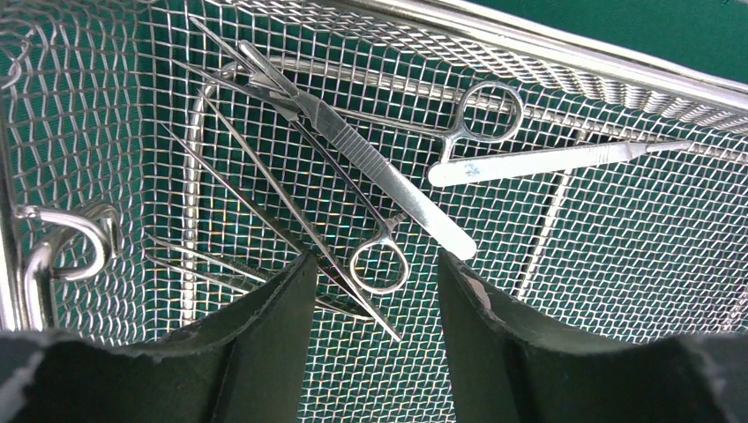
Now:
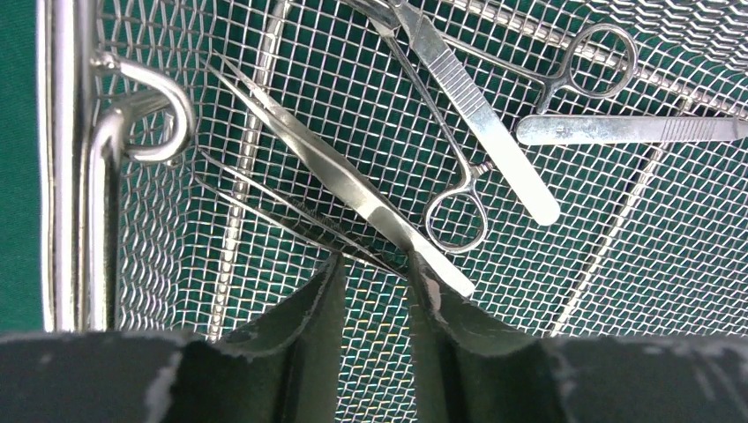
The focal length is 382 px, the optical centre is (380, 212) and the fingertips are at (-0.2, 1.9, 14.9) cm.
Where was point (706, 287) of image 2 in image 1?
[634, 287]
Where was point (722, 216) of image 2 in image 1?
[635, 224]
